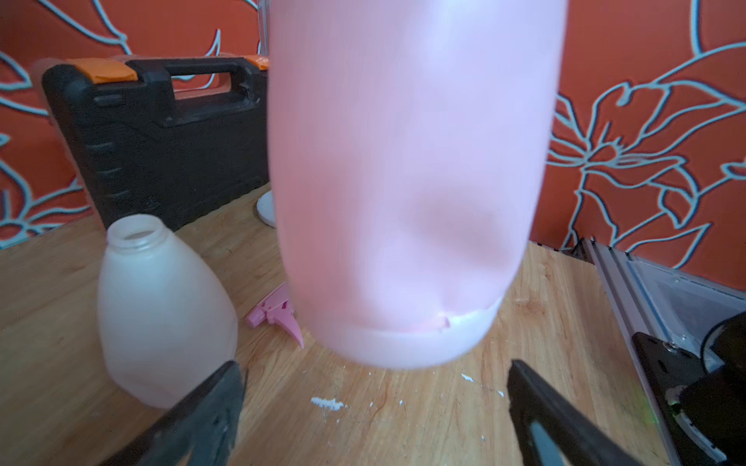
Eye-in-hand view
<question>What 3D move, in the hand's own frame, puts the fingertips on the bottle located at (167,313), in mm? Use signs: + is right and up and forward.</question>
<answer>[-138, -37, 65]</answer>
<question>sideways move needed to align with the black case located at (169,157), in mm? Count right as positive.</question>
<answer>-243</answer>
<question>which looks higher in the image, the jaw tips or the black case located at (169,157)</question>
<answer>the black case located at (169,157)</answer>
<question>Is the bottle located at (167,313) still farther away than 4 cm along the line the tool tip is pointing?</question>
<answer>yes</answer>
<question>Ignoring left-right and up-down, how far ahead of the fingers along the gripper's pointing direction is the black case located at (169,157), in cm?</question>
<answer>24</answer>
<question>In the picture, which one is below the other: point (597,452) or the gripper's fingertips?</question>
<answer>point (597,452)</answer>
